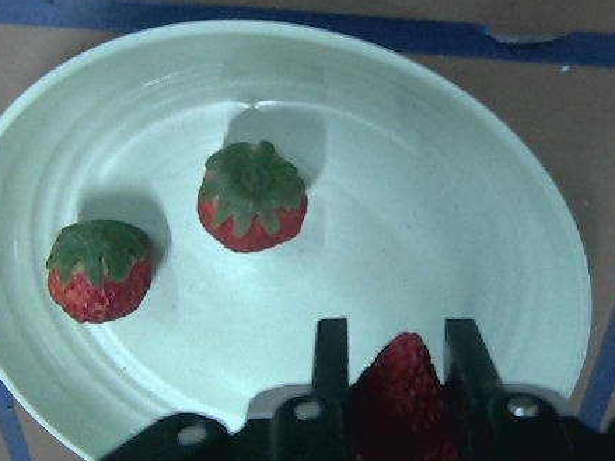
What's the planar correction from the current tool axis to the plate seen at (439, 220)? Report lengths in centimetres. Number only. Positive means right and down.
1.5, -2.1

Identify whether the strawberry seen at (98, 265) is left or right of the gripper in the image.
left

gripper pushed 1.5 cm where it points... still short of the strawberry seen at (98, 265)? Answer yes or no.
Yes

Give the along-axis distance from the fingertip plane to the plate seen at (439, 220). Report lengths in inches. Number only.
2.0

